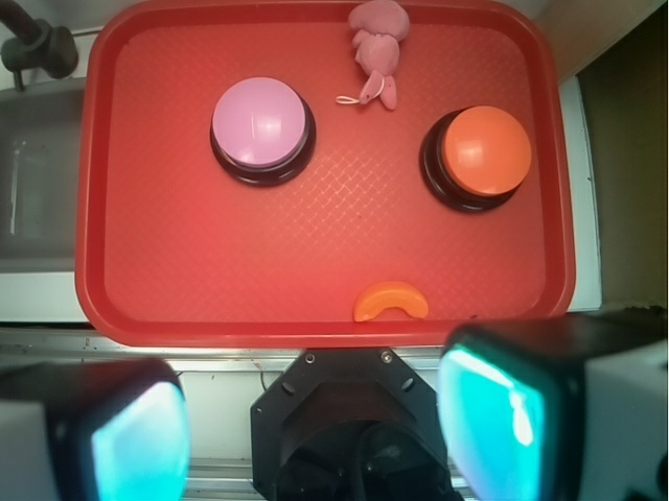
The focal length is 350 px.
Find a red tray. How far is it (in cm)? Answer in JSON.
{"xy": [314, 292], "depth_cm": 28.3}
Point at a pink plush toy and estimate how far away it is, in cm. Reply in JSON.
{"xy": [375, 47], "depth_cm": 26.4}
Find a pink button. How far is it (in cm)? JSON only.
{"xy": [261, 123], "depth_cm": 25.6}
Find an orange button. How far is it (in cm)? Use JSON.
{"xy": [483, 150], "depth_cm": 25.6}
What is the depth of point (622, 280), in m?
0.28
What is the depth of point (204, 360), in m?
0.28
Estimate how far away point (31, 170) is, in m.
0.30
